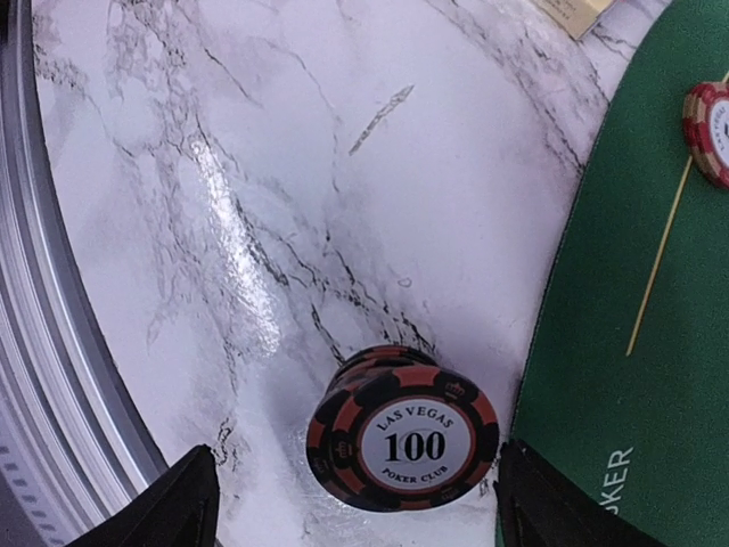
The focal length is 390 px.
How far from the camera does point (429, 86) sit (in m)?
0.108

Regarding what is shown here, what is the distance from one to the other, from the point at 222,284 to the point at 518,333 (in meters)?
0.093

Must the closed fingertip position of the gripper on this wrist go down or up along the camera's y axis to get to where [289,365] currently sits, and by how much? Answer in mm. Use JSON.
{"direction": "up", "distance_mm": 22}

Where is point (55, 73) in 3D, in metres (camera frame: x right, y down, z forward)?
(-0.126, -0.083, 0.117)

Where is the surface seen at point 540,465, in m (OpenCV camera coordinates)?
(0.042, 0.045, 0.076)

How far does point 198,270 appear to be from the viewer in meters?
0.119

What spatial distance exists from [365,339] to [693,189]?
12.7cm

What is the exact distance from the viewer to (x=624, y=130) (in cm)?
10.2

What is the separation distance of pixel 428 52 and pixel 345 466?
0.385 ft

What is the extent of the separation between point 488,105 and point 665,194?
69 millimetres

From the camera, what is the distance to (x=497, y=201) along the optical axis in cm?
11.0

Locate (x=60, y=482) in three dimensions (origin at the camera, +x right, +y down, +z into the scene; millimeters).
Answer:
(-148, 106, 138)

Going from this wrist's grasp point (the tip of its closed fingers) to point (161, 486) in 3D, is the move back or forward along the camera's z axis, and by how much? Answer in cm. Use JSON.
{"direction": "back", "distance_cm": 2.4}

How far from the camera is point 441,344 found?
115mm

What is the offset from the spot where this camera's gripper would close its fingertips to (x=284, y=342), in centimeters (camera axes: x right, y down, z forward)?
(-2.3, -3.0, 2.5)

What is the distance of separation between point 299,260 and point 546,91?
0.308 feet

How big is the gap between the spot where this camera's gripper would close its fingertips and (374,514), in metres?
0.047

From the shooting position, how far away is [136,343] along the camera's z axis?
123 mm

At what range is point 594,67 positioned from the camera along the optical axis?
4.02 inches

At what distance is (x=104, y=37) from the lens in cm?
11.3

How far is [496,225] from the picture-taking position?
110 mm

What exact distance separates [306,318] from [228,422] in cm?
4.8
